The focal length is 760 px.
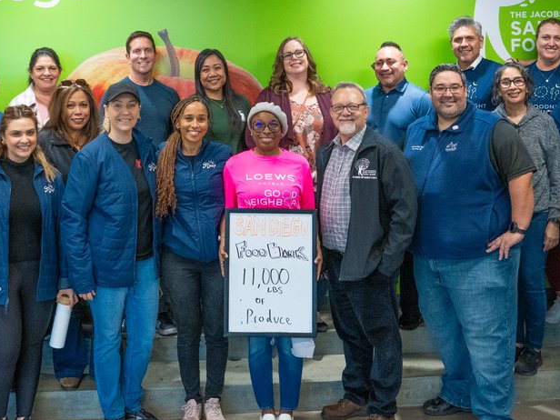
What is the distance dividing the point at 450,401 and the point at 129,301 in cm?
186

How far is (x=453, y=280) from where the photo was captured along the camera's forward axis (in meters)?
3.94

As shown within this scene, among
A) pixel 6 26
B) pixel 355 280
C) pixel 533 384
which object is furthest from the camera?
pixel 6 26

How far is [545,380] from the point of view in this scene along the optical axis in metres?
4.62

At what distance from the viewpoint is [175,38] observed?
5.67 m

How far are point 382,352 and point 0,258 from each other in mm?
1952

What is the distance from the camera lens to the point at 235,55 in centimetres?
574

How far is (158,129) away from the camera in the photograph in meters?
4.71

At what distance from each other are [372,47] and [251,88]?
38.1 inches

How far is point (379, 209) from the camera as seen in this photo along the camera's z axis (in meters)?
3.80

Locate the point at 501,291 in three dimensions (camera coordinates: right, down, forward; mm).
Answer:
(1078, 402, 3903)

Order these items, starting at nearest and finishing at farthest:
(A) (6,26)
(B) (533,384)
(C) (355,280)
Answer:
(C) (355,280) → (B) (533,384) → (A) (6,26)

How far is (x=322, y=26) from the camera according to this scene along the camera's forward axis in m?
5.82

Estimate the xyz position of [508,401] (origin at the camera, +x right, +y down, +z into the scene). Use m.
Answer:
(1.14, 0.97, 4.00)

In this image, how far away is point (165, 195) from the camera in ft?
12.4

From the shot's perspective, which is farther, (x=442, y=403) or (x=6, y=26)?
(x=6, y=26)

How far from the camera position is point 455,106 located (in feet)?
12.5

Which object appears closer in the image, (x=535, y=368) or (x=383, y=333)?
(x=383, y=333)

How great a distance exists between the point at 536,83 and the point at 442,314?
1905 mm

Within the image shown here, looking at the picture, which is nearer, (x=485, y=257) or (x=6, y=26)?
(x=485, y=257)

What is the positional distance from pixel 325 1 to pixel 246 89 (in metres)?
0.88

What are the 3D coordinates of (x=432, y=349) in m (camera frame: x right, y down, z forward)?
(0.97, 0.90, 5.07)

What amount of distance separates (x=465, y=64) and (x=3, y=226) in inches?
123
